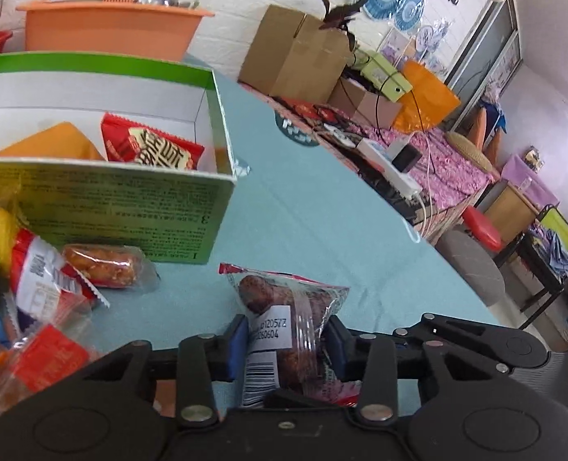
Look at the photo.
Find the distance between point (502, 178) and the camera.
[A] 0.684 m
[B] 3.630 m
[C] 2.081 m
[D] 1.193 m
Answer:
C
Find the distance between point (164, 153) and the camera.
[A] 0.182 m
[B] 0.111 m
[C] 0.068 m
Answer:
A
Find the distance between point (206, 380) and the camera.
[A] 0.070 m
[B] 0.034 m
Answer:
A
